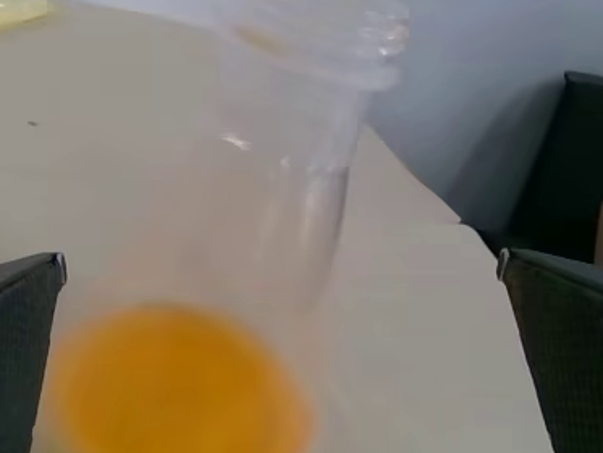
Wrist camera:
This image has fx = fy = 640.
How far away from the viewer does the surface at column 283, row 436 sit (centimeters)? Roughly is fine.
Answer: 25 cm
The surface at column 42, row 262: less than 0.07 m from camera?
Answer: no
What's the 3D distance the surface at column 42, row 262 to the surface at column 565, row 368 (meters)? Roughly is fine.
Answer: 0.07 m
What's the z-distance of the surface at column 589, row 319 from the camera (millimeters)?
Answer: 80 mm
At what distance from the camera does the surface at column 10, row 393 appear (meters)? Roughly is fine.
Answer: 0.07 m
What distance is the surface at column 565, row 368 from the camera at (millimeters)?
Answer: 85 mm
